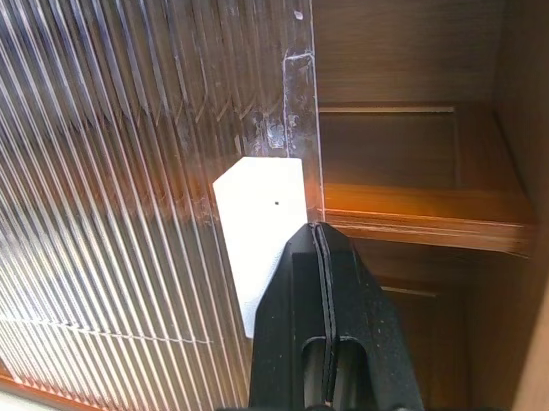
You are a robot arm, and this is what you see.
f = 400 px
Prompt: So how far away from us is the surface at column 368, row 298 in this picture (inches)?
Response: 3.0 in

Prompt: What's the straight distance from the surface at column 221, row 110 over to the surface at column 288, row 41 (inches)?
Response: 1.1 in

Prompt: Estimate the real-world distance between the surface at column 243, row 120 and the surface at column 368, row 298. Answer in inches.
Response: 2.4 in

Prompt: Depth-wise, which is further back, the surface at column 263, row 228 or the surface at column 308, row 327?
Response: The surface at column 263, row 228

